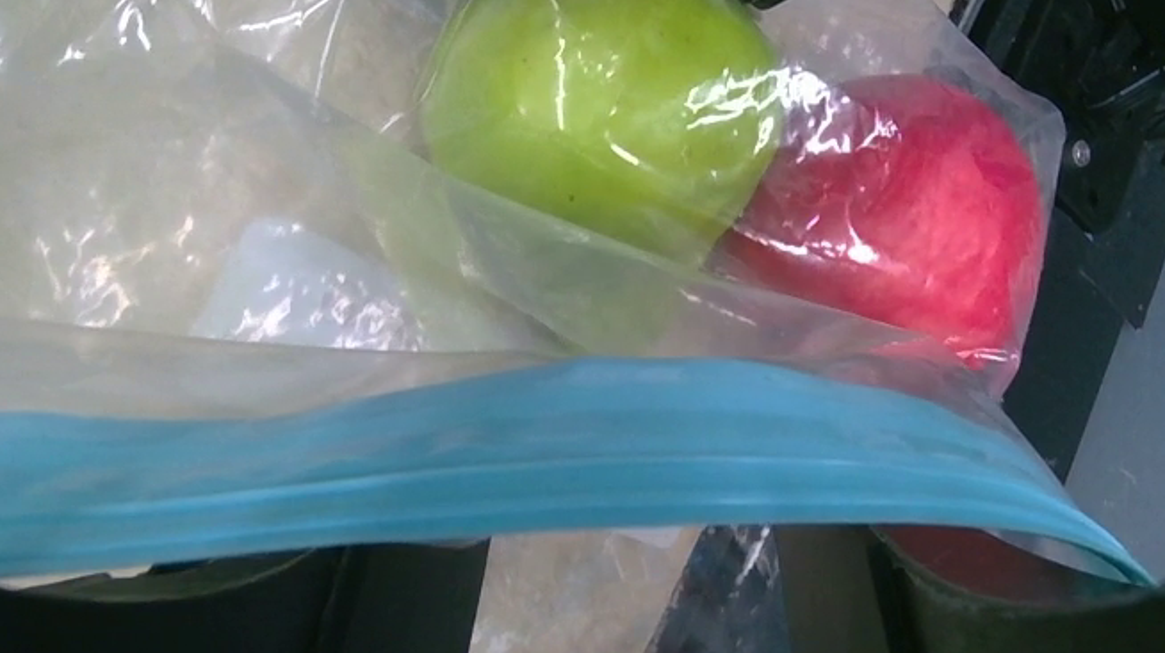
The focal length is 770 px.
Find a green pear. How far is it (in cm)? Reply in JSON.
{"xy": [602, 107], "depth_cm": 14.0}
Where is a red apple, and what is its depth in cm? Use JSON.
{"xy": [891, 226], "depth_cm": 16.6}
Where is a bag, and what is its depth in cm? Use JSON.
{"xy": [376, 253], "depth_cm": 17.3}
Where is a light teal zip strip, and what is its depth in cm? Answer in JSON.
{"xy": [266, 484], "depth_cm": 8.9}
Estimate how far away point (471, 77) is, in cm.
14.4
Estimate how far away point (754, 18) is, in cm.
15.6
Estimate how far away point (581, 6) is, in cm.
14.2
